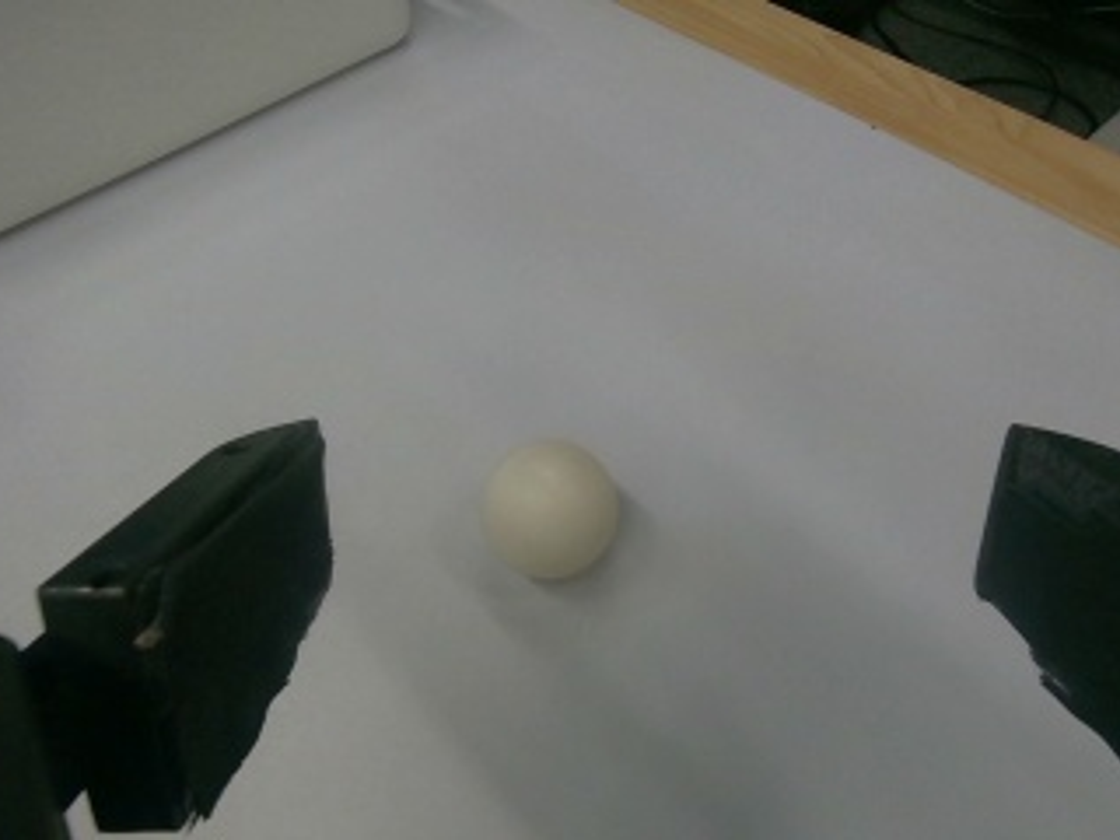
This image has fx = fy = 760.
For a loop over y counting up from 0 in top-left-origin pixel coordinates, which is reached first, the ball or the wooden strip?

The wooden strip

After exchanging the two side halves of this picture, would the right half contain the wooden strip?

No

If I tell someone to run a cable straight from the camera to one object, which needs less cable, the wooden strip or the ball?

The ball

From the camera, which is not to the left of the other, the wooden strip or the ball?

The wooden strip

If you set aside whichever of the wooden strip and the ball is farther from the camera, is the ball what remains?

Yes

